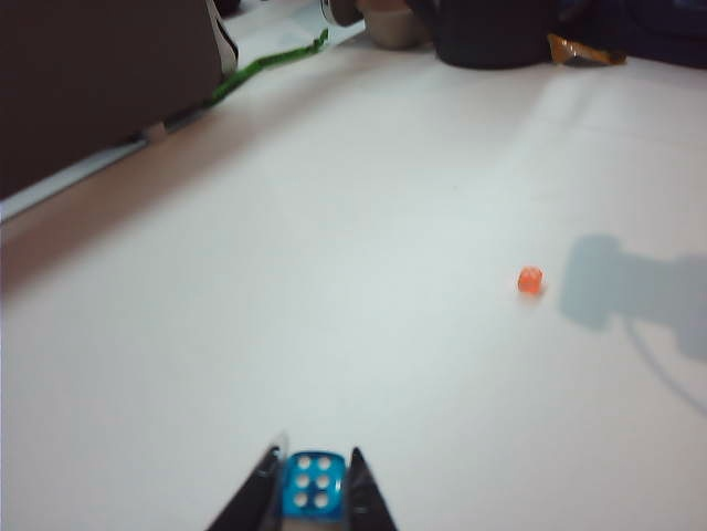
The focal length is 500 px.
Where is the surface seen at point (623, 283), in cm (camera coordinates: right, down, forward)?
(15.9, 1.0, 30.7)

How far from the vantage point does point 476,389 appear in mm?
259

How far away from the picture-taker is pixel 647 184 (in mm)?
384

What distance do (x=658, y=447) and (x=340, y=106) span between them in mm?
437

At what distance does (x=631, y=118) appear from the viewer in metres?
0.465

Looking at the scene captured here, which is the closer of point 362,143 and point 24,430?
point 24,430

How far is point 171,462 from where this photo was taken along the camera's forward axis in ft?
0.798

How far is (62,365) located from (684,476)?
32.7 cm

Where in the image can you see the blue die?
[313,485]

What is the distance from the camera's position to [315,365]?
0.281 m

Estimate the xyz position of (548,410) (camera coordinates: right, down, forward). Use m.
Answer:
(0.091, 0.071, 0.247)

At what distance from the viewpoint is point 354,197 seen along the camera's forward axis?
0.407m

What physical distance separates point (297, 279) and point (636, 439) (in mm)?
212

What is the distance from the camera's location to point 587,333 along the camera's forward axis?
281 millimetres

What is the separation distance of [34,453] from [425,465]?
0.196 meters

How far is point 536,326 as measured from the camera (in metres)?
0.288
